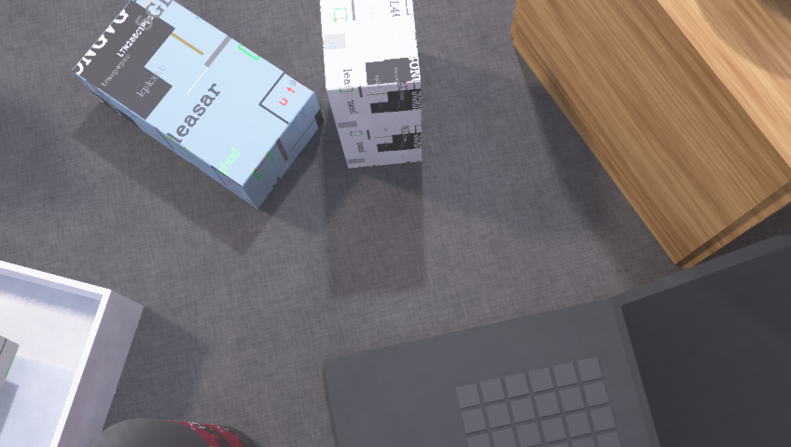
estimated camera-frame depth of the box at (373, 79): 56.5 cm.
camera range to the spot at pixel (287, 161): 71.4 cm.
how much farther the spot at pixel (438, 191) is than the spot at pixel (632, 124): 9.9 cm.
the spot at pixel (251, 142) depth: 66.4 cm.
